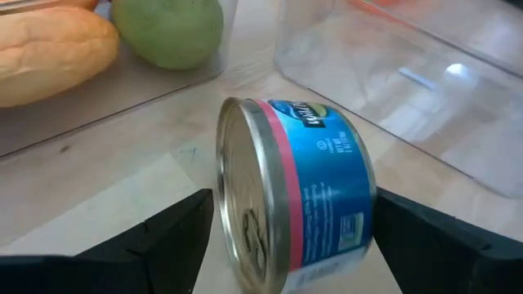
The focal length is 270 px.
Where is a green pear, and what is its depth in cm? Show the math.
Pixel: (172, 28)
Edge pixels: (120, 34), (221, 34)
Span in the image = 221 - 120 = 101 px
True span ≈ 6.8 cm
Distance = focal length × true span / span in the image = 270 × 6.8 / 101 = 18.2 cm
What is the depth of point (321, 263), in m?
0.091
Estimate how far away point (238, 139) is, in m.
0.110
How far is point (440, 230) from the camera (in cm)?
6.7
